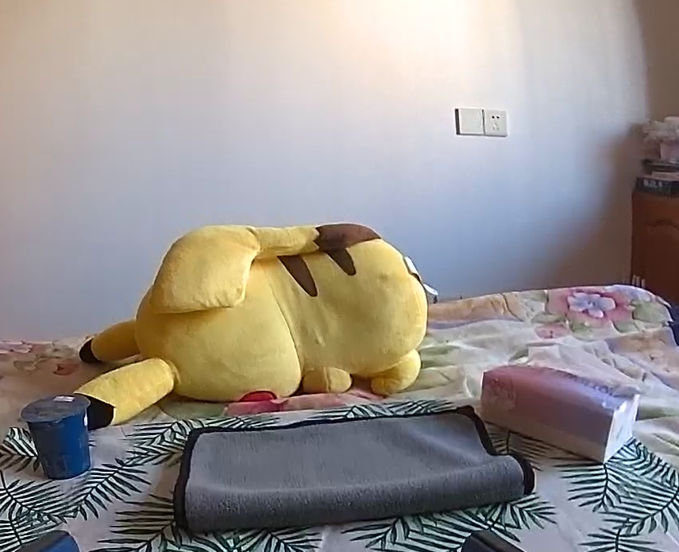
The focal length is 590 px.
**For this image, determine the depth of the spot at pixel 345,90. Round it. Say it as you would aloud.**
one hundred sixty-six centimetres

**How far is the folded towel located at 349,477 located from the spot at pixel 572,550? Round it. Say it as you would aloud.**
nineteen centimetres

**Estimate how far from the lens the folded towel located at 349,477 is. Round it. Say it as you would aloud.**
forty-six centimetres

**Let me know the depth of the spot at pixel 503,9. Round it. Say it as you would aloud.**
one hundred sixty-eight centimetres

